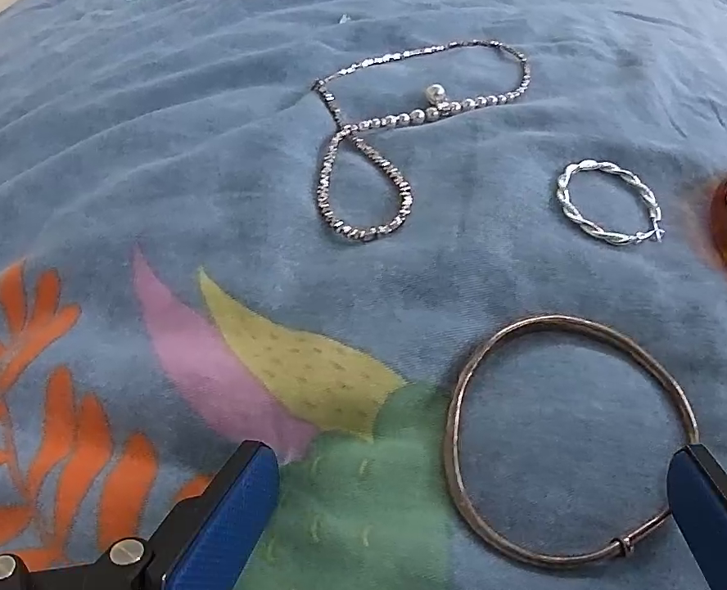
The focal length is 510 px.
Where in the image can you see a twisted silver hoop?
(605, 204)

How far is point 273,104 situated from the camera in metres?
0.194

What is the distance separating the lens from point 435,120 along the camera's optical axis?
188 millimetres

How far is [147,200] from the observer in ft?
0.536

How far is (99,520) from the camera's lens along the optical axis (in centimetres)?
10.4

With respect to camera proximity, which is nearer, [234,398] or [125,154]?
[234,398]

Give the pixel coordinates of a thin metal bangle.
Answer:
[563, 441]

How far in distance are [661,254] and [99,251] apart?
0.187 meters

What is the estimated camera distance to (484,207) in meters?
0.158

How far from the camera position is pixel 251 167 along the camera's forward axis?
0.171 metres

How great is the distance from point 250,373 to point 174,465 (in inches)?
1.22

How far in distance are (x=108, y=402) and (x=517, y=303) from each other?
11.8 cm

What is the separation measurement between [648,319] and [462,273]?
58 millimetres

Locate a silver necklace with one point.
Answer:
(413,117)

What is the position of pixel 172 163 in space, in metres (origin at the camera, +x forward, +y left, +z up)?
(0.173, 0.072, 0.048)

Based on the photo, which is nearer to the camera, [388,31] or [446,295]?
[446,295]

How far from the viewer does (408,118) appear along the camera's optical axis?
18.6 centimetres

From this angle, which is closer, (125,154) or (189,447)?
(189,447)

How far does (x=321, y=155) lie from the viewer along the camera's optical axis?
17.4cm

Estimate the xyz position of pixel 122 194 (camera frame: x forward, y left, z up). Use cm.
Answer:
(16.6, 8.9, 3.6)
